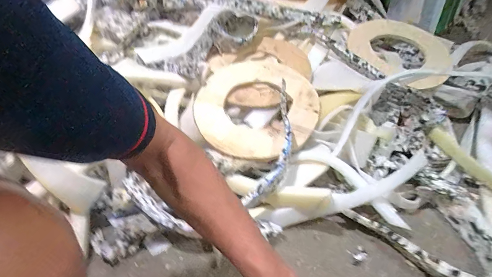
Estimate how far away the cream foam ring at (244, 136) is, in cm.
68.3
